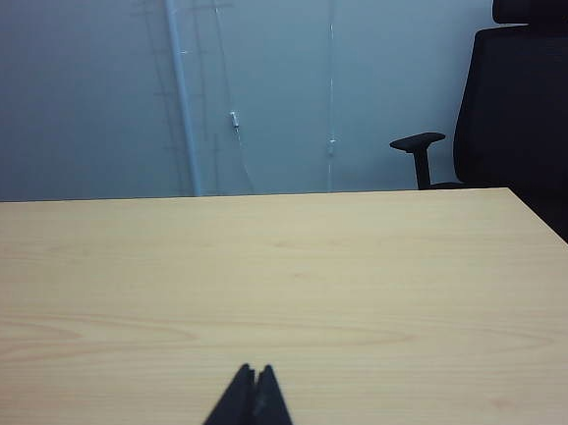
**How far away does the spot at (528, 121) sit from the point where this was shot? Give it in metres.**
The spot at (528, 121) appears at a camera distance of 1.36 m.

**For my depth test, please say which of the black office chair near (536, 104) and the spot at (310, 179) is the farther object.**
Given the black office chair near (536, 104) and the spot at (310, 179), the farther one from the lens is the spot at (310, 179).

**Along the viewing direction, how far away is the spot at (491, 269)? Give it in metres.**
From the lens, the spot at (491, 269) is about 0.48 m away.

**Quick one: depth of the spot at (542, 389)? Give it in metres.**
Along the camera's viewing axis, the spot at (542, 389) is 0.32 m out.

